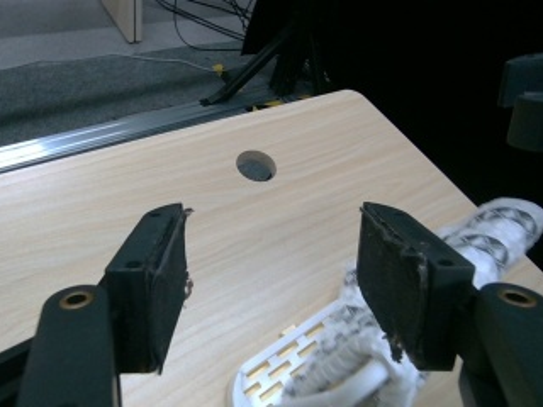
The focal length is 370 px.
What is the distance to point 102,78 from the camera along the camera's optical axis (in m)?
1.326

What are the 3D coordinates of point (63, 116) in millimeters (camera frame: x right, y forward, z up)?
(-697, 1182, 293)

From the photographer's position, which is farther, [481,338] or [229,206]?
[229,206]

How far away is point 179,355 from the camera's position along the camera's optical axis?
0.965 ft

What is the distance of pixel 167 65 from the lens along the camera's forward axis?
1469 millimetres

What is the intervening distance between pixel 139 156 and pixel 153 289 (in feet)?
1.176

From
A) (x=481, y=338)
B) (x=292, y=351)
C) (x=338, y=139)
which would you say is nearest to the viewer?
(x=481, y=338)

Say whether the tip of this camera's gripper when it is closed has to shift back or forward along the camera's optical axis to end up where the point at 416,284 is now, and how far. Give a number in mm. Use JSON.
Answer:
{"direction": "back", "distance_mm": 39}

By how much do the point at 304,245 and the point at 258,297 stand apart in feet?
0.266

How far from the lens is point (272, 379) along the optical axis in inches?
11.62

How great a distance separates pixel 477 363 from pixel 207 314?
279 millimetres

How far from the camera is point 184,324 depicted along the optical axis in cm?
30.9

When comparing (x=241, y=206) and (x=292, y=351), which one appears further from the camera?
(x=241, y=206)

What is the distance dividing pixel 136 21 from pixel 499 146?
1.332 metres

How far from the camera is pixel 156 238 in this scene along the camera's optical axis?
8.0 centimetres

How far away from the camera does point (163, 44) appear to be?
153.5 cm

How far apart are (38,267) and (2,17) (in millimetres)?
1572

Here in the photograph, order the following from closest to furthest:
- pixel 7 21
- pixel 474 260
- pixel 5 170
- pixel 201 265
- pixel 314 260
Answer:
pixel 474 260 → pixel 201 265 → pixel 314 260 → pixel 5 170 → pixel 7 21

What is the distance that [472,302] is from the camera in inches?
2.79

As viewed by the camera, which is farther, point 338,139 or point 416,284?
point 338,139

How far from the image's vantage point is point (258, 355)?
29.9 centimetres

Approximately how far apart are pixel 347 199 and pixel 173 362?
267 millimetres

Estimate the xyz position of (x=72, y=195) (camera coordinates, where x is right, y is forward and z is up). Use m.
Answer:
(-0.196, 0.347, 0.008)

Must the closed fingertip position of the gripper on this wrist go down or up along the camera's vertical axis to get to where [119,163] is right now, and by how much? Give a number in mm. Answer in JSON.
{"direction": "up", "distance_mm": 51}

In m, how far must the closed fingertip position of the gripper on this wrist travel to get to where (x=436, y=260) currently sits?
0.051

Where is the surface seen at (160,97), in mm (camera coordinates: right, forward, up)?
(-420, 1359, 400)

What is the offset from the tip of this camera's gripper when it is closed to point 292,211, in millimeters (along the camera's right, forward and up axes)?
(22, 302, -1)
